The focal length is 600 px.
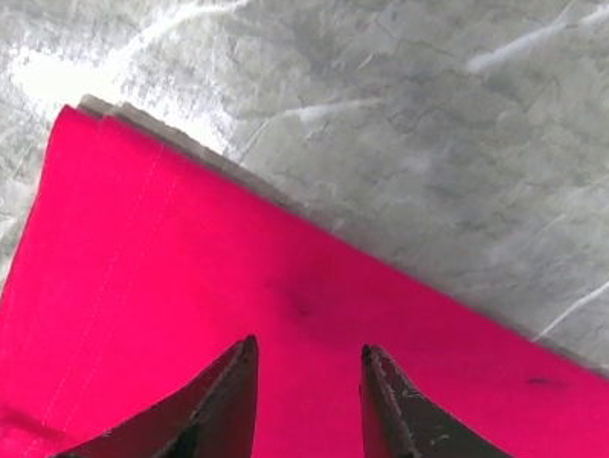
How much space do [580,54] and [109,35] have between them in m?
0.115

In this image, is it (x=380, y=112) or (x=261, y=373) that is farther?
(x=261, y=373)

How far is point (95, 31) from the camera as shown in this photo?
14.9 cm

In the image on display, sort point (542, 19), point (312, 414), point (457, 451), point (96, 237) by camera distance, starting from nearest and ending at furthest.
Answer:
point (457, 451) < point (542, 19) < point (96, 237) < point (312, 414)

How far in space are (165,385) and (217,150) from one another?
0.260ft

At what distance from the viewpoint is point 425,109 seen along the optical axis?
0.155 meters

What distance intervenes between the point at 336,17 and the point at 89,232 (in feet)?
0.287

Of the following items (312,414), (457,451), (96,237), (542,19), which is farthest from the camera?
(312,414)

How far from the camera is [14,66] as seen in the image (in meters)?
0.153

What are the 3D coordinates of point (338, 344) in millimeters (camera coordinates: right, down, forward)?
(11, 36, 182)

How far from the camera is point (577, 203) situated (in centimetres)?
16.4

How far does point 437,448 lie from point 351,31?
0.339 ft

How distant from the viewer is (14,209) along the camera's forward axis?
0.550ft

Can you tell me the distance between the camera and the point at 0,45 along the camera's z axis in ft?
0.496

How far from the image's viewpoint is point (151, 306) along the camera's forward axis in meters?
0.178

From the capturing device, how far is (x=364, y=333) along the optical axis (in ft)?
0.591

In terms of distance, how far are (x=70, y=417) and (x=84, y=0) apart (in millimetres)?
126

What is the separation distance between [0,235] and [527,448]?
179mm

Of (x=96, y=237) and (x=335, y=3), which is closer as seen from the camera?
(x=335, y=3)

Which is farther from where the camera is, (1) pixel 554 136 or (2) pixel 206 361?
(2) pixel 206 361

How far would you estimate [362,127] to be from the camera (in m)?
0.157

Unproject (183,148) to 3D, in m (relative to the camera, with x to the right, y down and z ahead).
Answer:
(-0.031, -0.021, 0.160)

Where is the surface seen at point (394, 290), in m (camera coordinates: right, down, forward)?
(0.027, 0.018, 0.174)
